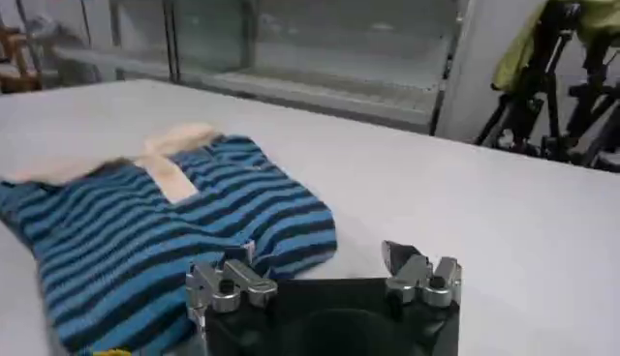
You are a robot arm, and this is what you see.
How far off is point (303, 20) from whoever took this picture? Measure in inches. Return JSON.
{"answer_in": 55.1}
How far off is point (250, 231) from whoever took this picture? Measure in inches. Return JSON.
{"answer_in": 10.6}
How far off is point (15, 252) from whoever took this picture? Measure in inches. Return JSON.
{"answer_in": 9.3}
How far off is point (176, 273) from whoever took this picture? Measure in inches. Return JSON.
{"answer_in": 8.1}
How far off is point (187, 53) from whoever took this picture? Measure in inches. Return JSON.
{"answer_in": 48.1}
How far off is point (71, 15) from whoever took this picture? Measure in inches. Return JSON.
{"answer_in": 82.3}
